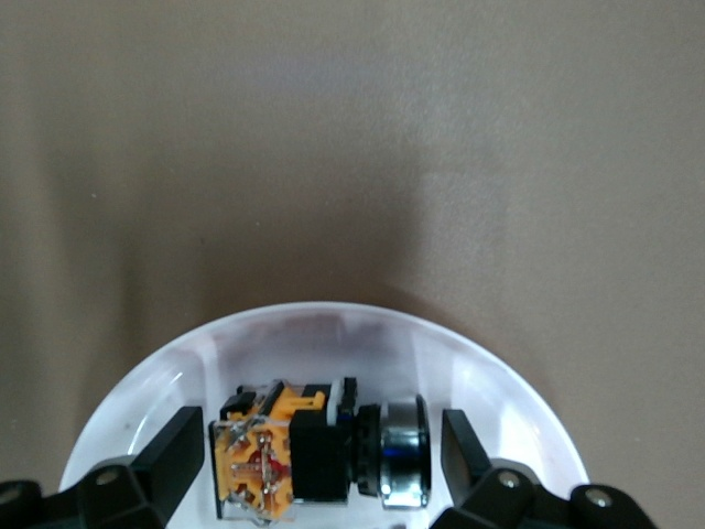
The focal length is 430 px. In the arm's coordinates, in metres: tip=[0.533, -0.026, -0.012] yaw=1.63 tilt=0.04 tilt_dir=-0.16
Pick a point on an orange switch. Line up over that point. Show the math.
Orange switch: pixel (314, 450)
Spot straight below the gripper: (327, 421)
Offset right in the picture ≈ -0.001 m
Offset up in the picture ≈ 0.012 m (measured parallel to the ground, though from here the point appears below the landing spot)
Picture right, in the arm's axes = (cos(yaw), sin(yaw)) = (cos(1.63), sin(1.63)) = (-0.059, 0.998)
Picture up, in the arm's axes = (-sin(yaw), cos(yaw)) = (-0.998, -0.059)
Move = offset right × picture right + offset up × picture up = -0.001 × (-0.059, 0.998) + 0.012 × (-0.998, -0.059) = (-0.012, -0.002) m
Target = tip + move = (0.533, -0.026) + (-0.012, -0.002) = (0.521, -0.028) m
Distance to move = √((-0.012)² + (-0.002)²) = 0.012 m
Lined up before the move (within 0.02 m)? 0.012 < 0.02, so yes
